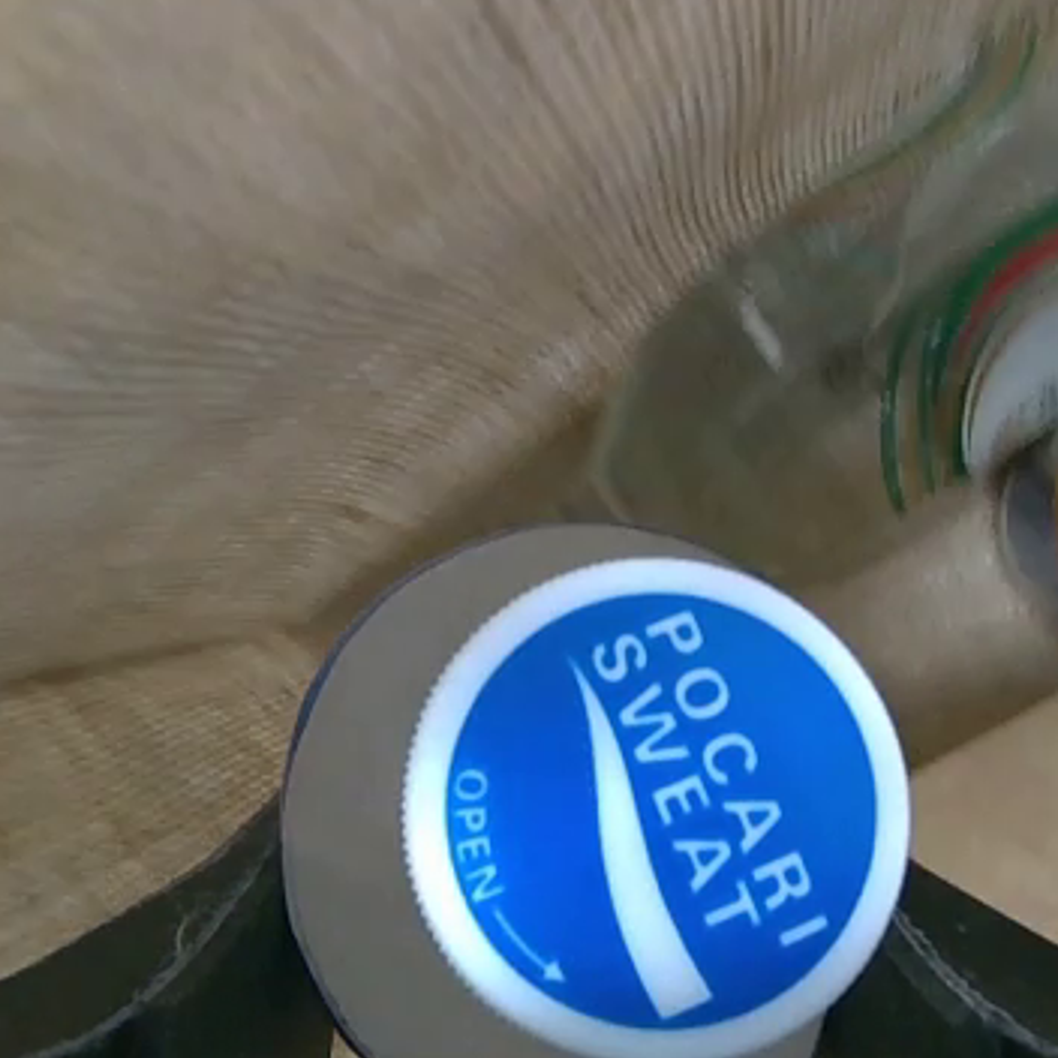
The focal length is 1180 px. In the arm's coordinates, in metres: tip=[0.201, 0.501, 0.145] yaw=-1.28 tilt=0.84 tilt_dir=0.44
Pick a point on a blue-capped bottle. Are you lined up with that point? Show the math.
Blue-capped bottle: pixel (647, 816)
Where the gripper would land if it went straight down: (564, 797)
Error right in the picture ≈ 0.019 m
Error up in the picture ≈ 0.013 m
Picture right, in the arm's axes = (cos(yaw), sin(yaw)) = (cos(-1.28), sin(-1.28)) = (0.287, -0.958)
Picture up, in the arm's axes = (-sin(yaw), cos(yaw)) = (0.958, 0.287)
Move = error right × picture right + error up × picture up = 0.019 × (0.287, -0.958) + 0.013 × (0.958, 0.287) = (0.018, -0.014) m
Target = tip + move = (0.201, 0.501) + (0.018, -0.014) = (0.219, 0.487) m
Length of the move = √(0.018² + (-0.014)²) = 0.023 m
Lined up (within 0.02 m)? 0.023 ≥ 0.02, so no
